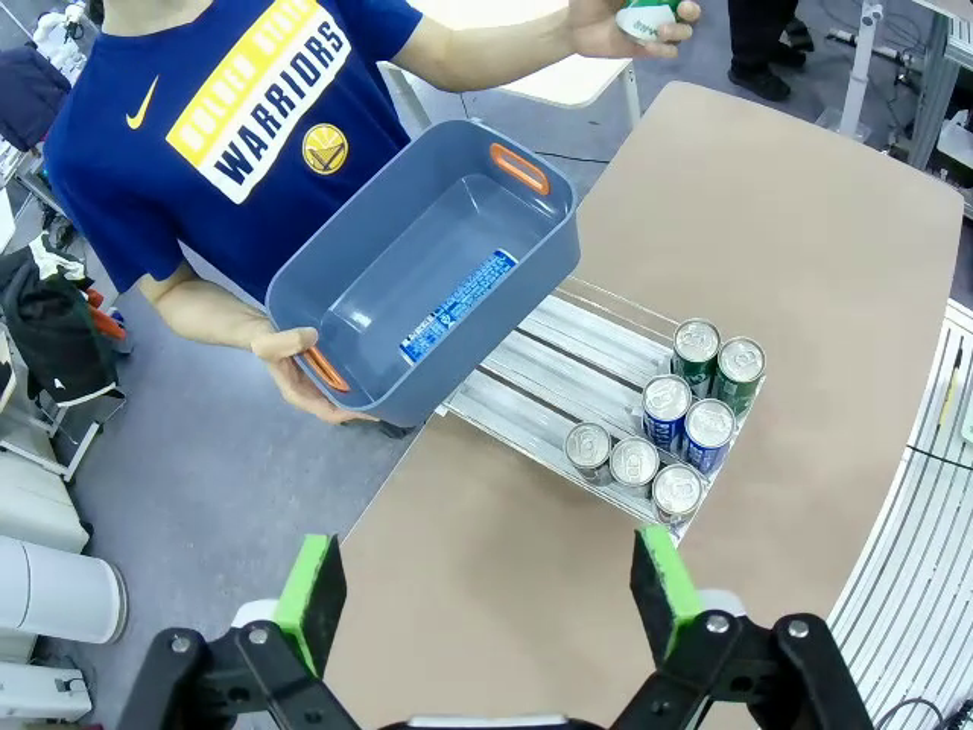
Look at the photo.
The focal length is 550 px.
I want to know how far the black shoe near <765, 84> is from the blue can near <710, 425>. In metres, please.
~2.020 m
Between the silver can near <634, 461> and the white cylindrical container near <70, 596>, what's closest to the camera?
the silver can
